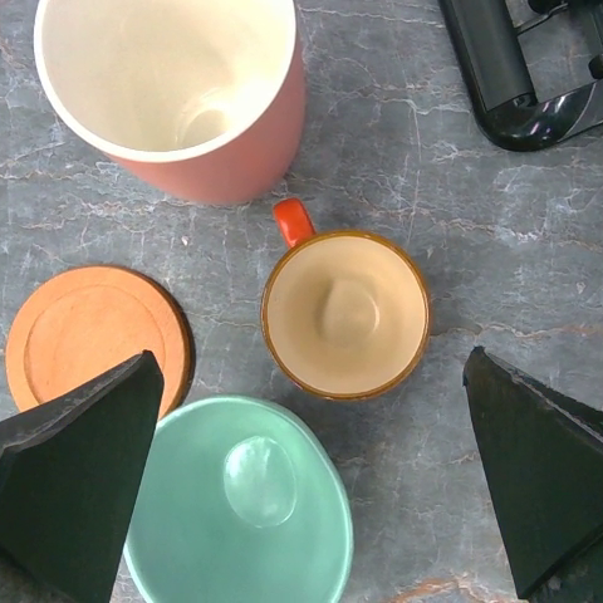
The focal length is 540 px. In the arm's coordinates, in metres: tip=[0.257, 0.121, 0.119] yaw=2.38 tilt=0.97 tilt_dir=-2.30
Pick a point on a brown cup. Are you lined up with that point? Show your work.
Brown cup: pixel (344, 302)
Where the gripper would land, going straight down: (321, 359)
Gap right in the image ≈ 0.009 m
Gap up in the image ≈ 0.025 m
Image right, in the arm's axes = (cos(yaw), sin(yaw)) = (cos(2.38), sin(2.38)) = (-0.724, 0.690)
Image up, in the arm's axes = (-sin(yaw), cos(yaw)) = (-0.690, -0.724)
Move = gap right × image right + gap up × image up = 0.009 × (-0.724, 0.690) + 0.025 × (-0.690, -0.724) = (-0.024, -0.012) m
Target = tip + move = (0.257, 0.121) + (-0.024, -0.012) = (0.233, 0.109) m
Distance to move = √((-0.024)² + (-0.012)²) = 0.027 m
Lined up (within 0.02 m)? 0.027 ≥ 0.02, so no
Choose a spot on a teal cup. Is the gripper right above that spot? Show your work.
Teal cup: pixel (240, 530)
Where the gripper would land, going straight down: (321, 359)
Gap right in the image ≈ -0.040 m
Gap up in the image ≈ -0.080 m
Image right, in the arm's axes = (cos(yaw), sin(yaw)) = (cos(2.38), sin(2.38)) = (-0.724, 0.690)
Image up, in the arm's axes = (-sin(yaw), cos(yaw)) = (-0.690, -0.724)
Move = gap right × image right + gap up × image up = -0.040 × (-0.724, 0.690) + (-0.080) × (-0.690, -0.724) = (0.084, 0.030) m
Target = tip + move = (0.257, 0.121) + (0.084, 0.030) = (0.341, 0.151) m
Distance to move = √(0.084² + 0.030²) = 0.089 m
Lined up (within 0.02 m)? 0.089 ≥ 0.02, so no
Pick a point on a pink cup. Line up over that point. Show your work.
Pink cup: pixel (173, 74)
Where the gripper would land, going straight down: (321, 359)
Gap right in the image ≈ -0.066 m
Gap up in the image ≈ 0.124 m
Image right, in the arm's axes = (cos(yaw), sin(yaw)) = (cos(2.38), sin(2.38)) = (-0.724, 0.690)
Image up, in the arm's axes = (-sin(yaw), cos(yaw)) = (-0.690, -0.724)
Move = gap right × image right + gap up × image up = -0.066 × (-0.724, 0.690) + 0.124 × (-0.690, -0.724) = (-0.038, -0.135) m
Target = tip + move = (0.257, 0.121) + (-0.038, -0.135) = (0.219, -0.014) m
Distance to move = √((-0.038)² + (-0.135)²) = 0.140 m
Lined up before moving (within 0.02 m)? 0.140 ≥ 0.02, so no
